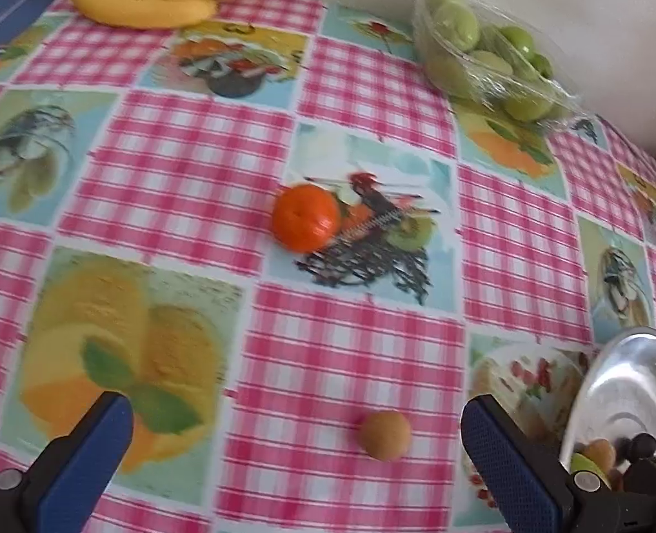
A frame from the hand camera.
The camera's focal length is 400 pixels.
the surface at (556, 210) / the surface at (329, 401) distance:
25.0 cm
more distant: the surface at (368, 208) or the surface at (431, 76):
The surface at (431, 76)
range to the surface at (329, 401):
19.2 cm
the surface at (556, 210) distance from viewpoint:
29.6 cm
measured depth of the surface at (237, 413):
17.9 cm
